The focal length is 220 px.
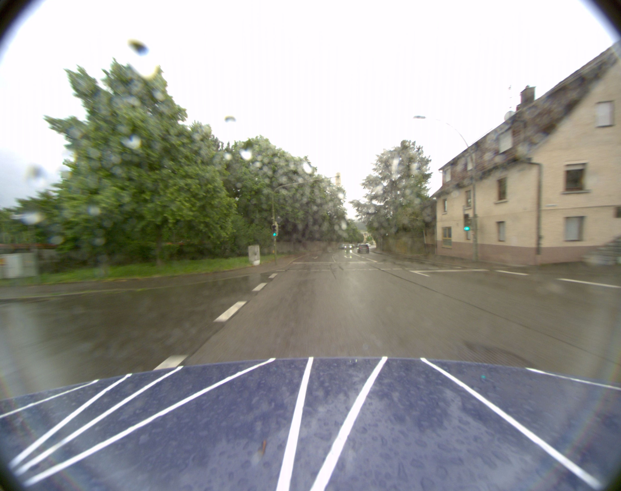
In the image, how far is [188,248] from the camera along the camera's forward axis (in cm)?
1713

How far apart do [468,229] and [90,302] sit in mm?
19306

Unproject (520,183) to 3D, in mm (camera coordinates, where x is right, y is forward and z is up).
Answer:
(11000, 11487, 3413)

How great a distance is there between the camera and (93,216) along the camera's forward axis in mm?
8086

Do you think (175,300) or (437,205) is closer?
(175,300)

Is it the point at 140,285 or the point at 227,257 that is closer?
the point at 140,285

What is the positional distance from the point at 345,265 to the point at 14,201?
19.2 meters

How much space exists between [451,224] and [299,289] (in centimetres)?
1779

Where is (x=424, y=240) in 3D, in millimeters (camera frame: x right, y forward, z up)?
(13584, 26318, 913)

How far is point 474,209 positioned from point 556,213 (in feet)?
12.6

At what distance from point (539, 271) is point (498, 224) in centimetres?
377

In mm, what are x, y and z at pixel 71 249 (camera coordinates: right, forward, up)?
(-12593, 11415, -84)

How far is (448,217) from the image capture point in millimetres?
20075

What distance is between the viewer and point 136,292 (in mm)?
8368

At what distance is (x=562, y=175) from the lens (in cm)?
1046

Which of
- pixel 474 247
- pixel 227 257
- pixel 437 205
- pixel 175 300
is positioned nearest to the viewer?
pixel 175 300

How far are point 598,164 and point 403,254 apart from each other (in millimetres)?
19436

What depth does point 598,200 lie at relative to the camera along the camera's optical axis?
33.8 ft

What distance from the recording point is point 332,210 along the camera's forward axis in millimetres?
58028

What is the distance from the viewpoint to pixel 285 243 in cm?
3500

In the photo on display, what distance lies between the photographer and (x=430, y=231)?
85.0 ft

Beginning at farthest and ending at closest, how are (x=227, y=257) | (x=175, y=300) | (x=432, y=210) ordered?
(x=432, y=210) → (x=227, y=257) → (x=175, y=300)

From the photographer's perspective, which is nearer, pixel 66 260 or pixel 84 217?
pixel 84 217
